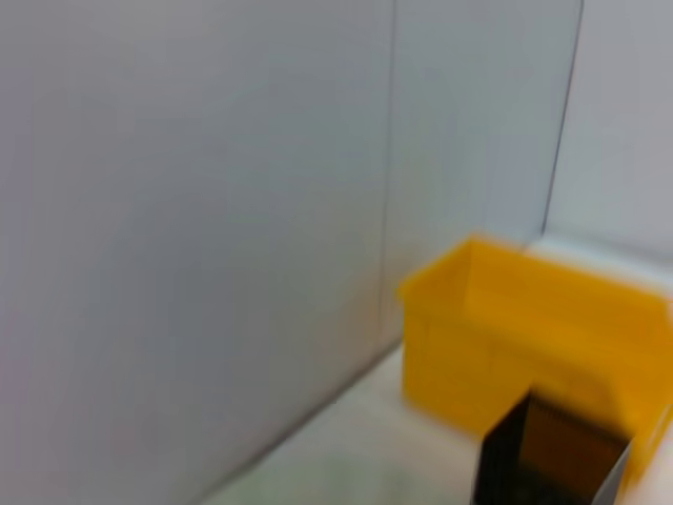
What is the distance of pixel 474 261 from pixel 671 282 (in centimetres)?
33.7

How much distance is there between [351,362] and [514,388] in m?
0.174

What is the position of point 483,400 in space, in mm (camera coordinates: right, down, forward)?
(129, 122, 540)

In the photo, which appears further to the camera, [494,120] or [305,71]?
[494,120]

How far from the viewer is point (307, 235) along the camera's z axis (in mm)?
522

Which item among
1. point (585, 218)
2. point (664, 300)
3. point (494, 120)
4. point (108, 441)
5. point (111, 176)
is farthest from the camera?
point (585, 218)

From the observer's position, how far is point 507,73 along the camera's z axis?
2.317 ft

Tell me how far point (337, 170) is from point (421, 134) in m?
0.123

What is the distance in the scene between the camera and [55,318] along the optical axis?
36.6cm

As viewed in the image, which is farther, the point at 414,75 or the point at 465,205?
the point at 465,205

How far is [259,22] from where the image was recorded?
0.417m

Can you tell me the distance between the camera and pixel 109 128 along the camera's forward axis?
1.172 ft

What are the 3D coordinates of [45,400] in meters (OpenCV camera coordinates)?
(-0.164, 0.085, 0.376)

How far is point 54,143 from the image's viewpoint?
0.335 meters

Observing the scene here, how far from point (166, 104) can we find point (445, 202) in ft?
1.236

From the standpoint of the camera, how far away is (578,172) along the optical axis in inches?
34.81

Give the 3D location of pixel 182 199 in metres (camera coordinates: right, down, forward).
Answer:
(-0.094, -0.036, 0.411)

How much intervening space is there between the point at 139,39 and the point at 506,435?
13.38 inches

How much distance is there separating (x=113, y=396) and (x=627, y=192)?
28.20 inches

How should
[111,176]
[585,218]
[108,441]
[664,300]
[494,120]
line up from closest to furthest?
[111,176] < [108,441] < [664,300] < [494,120] < [585,218]

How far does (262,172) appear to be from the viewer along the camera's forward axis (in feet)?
1.510

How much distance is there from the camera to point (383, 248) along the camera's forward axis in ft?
2.023
